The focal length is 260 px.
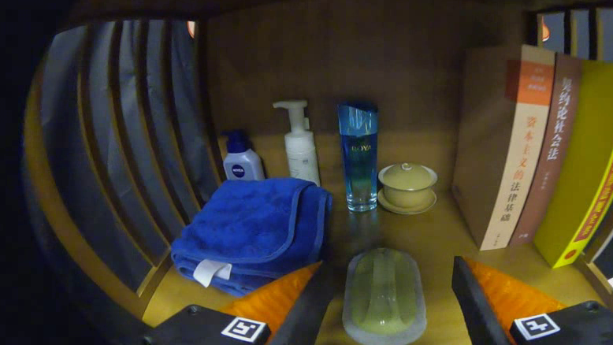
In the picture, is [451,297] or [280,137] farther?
[280,137]

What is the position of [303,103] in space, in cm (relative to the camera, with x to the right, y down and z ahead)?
(-0.8, -11.0, 35.4)

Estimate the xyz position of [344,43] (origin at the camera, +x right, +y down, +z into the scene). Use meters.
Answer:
(0.041, -0.210, 0.325)

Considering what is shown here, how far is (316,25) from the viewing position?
1.053ft

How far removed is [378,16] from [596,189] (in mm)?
370

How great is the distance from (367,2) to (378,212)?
1.182 feet

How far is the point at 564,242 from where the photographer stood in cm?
16.5

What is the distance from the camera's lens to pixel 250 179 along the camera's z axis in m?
0.417

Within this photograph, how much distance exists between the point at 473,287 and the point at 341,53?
0.357 metres

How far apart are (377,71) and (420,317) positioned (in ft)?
1.154

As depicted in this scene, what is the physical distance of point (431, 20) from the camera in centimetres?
27.6

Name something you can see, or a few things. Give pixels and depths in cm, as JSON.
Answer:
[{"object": "small blue-capped bottle", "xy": [243, 159], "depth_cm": 40.3}, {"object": "white pump bottle", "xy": [299, 144], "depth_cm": 37.2}, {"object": "wooden counter", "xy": [431, 234], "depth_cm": 30.4}, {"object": "tall blue bottle", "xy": [357, 157], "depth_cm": 33.9}, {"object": "pale green oval dish", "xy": [384, 296], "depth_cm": 18.3}, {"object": "folded blue towel", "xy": [250, 228], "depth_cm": 26.7}]

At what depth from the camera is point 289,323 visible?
0.287ft

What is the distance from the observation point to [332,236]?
339 mm

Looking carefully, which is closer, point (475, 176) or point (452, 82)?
point (475, 176)

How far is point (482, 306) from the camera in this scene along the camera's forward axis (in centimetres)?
7.4

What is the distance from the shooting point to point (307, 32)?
329 millimetres

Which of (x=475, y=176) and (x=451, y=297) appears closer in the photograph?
(x=451, y=297)
